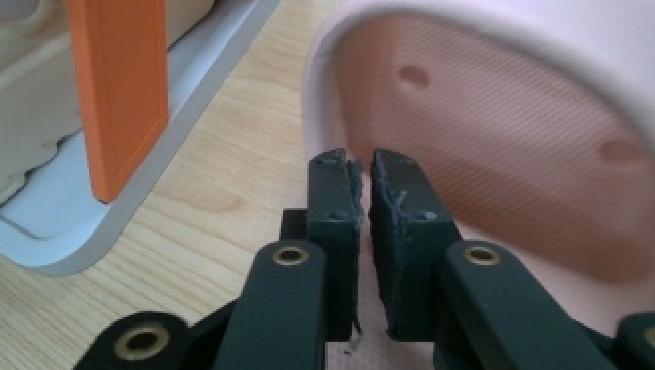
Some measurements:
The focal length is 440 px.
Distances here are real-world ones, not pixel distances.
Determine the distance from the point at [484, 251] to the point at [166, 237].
about 4.7 inches
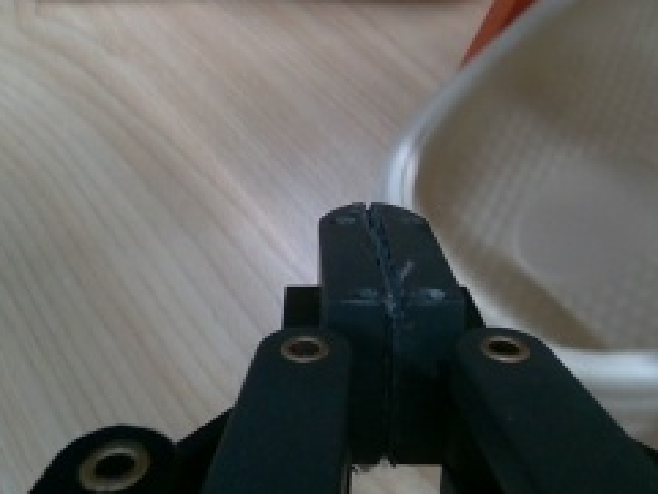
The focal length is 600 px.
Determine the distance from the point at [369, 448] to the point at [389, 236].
about 1.3 inches
